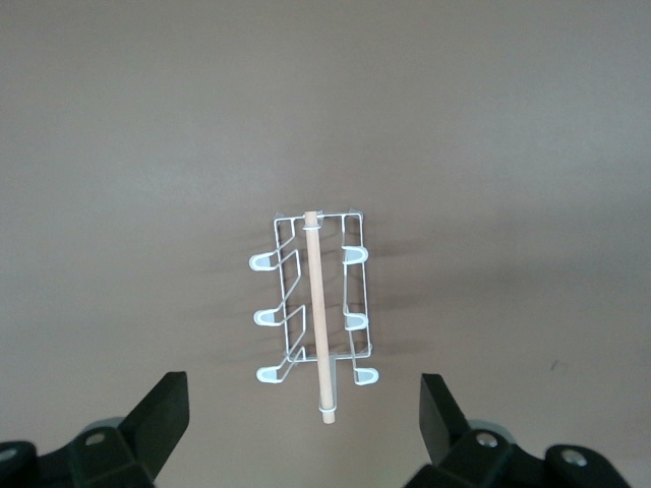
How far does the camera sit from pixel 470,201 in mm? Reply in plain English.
The depth at pixel 470,201 is 599 mm.

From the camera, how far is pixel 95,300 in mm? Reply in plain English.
The photo places pixel 95,300 at a depth of 632 mm.

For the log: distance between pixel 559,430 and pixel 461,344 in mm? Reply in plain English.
The estimated distance from pixel 461,344 to pixel 559,430 is 226 mm.

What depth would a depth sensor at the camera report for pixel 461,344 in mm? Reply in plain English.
Relative to the camera, pixel 461,344 sits at a depth of 629 mm.

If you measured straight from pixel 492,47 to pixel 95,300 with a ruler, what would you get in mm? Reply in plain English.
The distance separating pixel 492,47 and pixel 95,300 is roughly 724 mm.

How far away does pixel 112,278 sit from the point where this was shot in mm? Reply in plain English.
The depth at pixel 112,278 is 626 mm.

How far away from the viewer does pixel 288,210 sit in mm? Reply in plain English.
Pixel 288,210 sits 607 mm from the camera.

